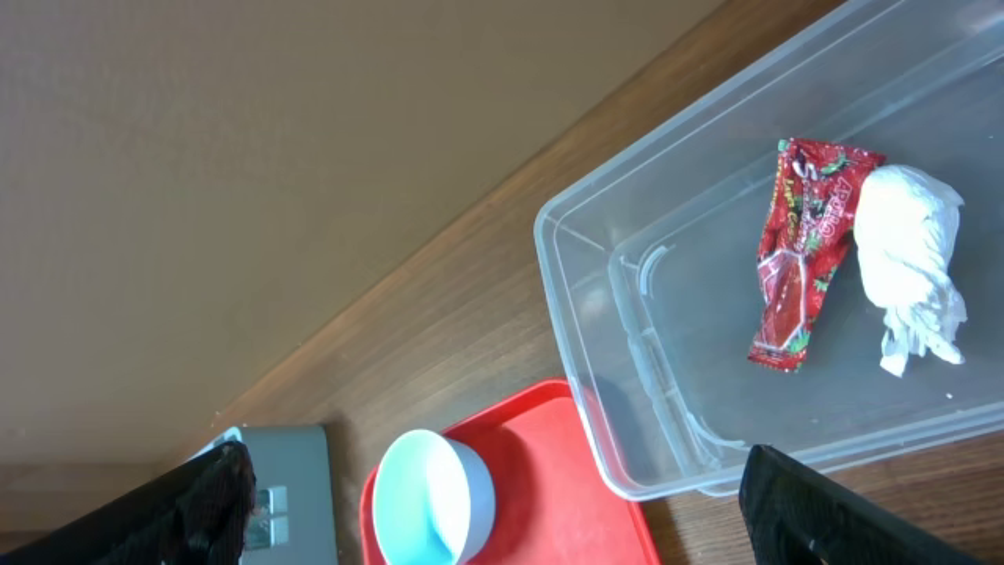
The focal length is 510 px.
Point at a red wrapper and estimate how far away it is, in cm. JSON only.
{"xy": [824, 170], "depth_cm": 29.5}
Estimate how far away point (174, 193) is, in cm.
42.3
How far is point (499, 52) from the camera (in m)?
0.38
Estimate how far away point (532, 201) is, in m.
0.48
